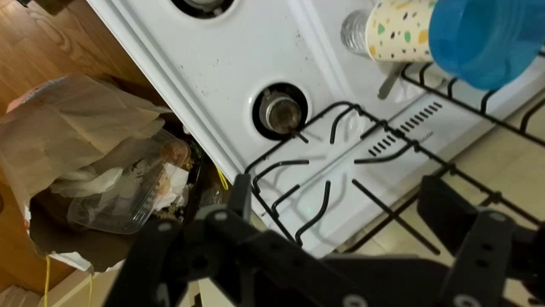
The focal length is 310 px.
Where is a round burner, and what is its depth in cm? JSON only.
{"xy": [281, 107], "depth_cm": 51.7}
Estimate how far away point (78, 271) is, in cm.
139.1
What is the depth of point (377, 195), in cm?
49.7
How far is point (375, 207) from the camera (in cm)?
49.8
